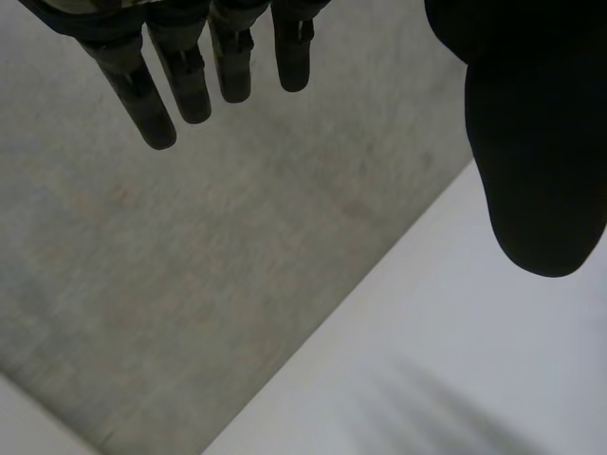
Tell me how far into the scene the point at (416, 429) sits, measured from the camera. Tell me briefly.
Maybe 0.319 m.

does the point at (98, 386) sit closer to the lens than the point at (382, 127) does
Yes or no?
yes

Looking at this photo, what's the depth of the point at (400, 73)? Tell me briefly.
Close to 0.732 m.

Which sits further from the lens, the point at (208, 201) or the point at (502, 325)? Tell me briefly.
The point at (208, 201) is the farther one.

